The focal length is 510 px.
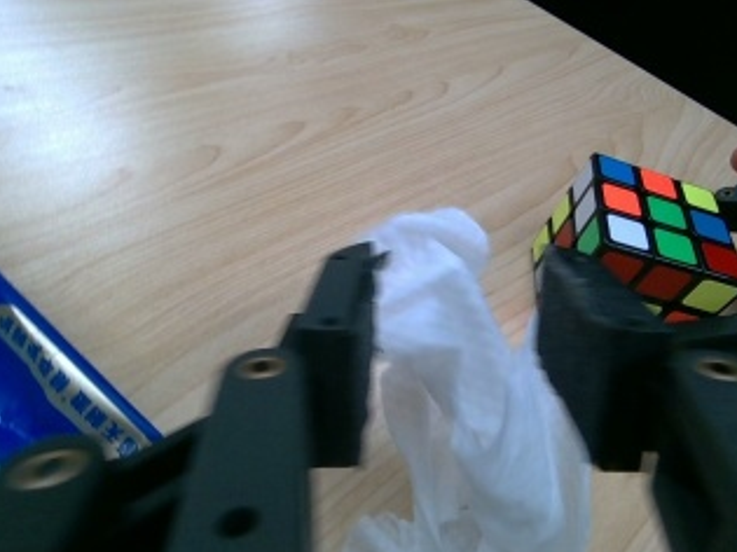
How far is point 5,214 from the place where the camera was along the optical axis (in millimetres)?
200

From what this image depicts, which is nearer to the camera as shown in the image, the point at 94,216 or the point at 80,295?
the point at 80,295

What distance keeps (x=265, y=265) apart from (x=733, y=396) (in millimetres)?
172

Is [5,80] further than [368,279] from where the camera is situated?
Yes

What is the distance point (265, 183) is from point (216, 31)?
5.74 inches

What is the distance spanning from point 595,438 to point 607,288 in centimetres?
2.7

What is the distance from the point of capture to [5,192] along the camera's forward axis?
0.678 ft

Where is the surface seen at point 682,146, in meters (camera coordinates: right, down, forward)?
(0.227, -0.094, 0.350)

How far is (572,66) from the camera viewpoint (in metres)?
0.401

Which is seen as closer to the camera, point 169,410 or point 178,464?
point 178,464

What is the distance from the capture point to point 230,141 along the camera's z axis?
254mm

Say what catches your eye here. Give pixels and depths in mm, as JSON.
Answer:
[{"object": "cube", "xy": [644, 232], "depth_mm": 181}, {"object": "tissue", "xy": [438, 314], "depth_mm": 127}]

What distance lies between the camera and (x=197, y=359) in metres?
0.175

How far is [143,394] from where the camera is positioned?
164 mm

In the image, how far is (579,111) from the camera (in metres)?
0.352

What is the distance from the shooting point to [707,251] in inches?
7.22

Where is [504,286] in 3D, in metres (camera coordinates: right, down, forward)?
(0.061, 0.005, 0.223)
